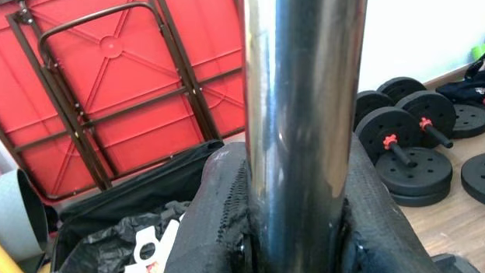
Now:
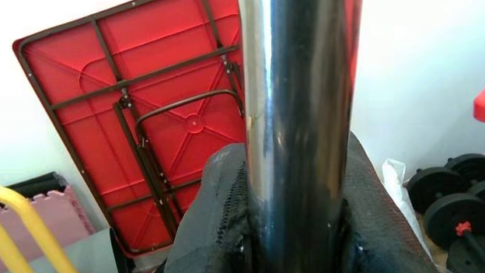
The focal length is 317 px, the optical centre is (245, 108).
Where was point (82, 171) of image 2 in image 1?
out of view
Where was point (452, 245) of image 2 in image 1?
[380, 158]
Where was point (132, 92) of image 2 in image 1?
[32, 6]
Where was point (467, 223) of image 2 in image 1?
[393, 136]
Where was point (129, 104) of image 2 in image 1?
[29, 20]
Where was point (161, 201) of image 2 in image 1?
[78, 137]
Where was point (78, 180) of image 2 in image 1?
out of view
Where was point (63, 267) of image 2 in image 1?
out of view
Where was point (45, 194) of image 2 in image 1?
out of view
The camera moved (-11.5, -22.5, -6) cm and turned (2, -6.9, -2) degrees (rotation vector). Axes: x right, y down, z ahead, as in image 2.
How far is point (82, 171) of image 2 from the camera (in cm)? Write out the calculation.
Match in image 1: out of view, so can't triangulate
Estimated depth ≈ 109.2 cm
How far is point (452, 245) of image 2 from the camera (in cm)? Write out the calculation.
Match in image 1: (380, 158)
Lens distortion: small
Without the rotation = (380, 158) rotated by (-2, 6.9, 2) degrees = (427, 179)
Disparity in y = 179 − 245 = -66 px
Pixels from centre = 179 − 108 = 71 px
Depth = (focal length × move down − pixels from centre × move ahead) / disparity = (317 × (-22.5) − 71 × (-6)) / (-66) = (-7132.5 − (-426)) / (-66) = -6706.5 / (-66) = 101.6 cm
